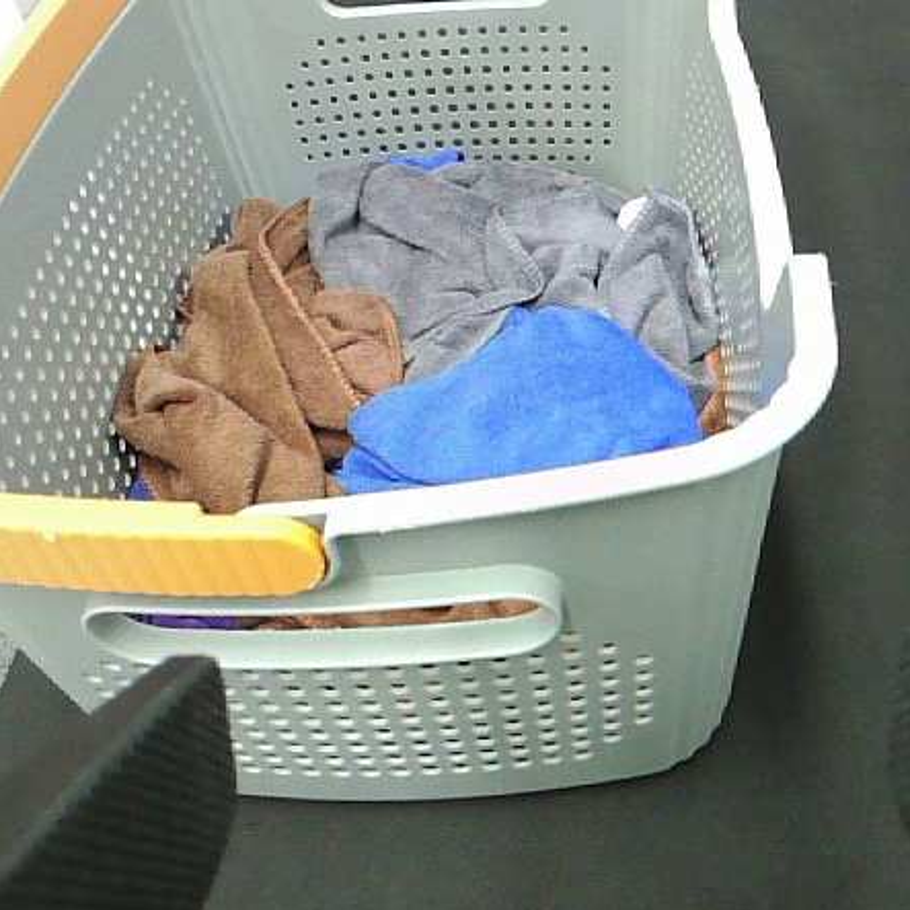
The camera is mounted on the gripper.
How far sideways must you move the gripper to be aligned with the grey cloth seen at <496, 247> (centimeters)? Maybe 2.1 centimeters to the left.
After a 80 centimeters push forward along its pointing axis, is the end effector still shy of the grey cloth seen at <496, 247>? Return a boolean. false
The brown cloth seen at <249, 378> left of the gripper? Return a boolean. true
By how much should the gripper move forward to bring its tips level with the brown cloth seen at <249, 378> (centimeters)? 30.6 centimeters or so.
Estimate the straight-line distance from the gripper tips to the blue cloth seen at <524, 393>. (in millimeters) The fingertips are 298 millimeters from the blue cloth seen at <524, 393>.
